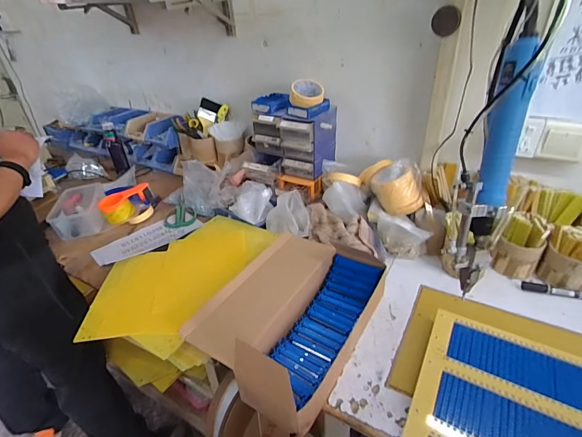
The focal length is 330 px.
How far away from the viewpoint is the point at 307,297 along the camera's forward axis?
0.723 m

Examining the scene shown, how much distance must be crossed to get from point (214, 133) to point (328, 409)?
3.241 ft

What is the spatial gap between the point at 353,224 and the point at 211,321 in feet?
1.523

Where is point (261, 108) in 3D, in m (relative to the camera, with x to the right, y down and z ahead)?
(-0.093, -0.344, 1.032)

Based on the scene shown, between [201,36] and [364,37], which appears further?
[201,36]

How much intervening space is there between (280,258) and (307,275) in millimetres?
72

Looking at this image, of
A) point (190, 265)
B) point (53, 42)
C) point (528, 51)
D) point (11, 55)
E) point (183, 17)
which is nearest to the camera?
point (528, 51)

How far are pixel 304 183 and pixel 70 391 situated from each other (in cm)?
96.8

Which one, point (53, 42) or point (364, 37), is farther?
point (53, 42)

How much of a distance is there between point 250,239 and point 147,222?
42.1cm

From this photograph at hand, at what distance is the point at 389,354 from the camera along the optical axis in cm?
64.9

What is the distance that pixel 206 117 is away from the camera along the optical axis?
1289 millimetres

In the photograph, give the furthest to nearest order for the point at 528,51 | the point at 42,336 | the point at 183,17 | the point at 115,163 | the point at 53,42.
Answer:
the point at 53,42
the point at 115,163
the point at 183,17
the point at 42,336
the point at 528,51

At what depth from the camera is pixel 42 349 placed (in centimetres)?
91.5

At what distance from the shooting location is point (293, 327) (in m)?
0.684

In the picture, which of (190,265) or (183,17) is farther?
(183,17)

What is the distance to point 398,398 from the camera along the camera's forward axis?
0.571 m

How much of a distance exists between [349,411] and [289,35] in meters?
1.026

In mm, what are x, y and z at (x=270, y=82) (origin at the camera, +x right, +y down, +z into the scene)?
(-72, -479, 1159)

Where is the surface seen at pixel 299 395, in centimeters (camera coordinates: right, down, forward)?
(1.3, 28.5, 53.3)

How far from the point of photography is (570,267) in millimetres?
755

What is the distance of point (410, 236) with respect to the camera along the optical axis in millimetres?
876

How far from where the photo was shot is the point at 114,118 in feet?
5.161
